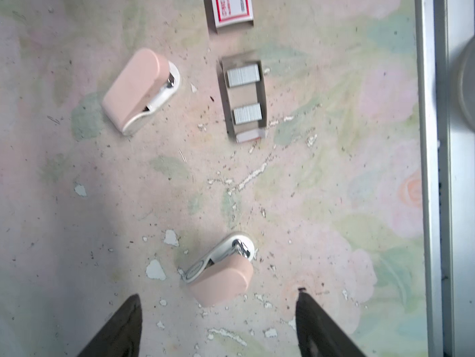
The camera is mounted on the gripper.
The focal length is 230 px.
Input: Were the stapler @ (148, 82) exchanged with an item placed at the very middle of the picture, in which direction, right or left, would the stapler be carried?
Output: Right
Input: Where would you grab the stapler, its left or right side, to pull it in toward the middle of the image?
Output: Right
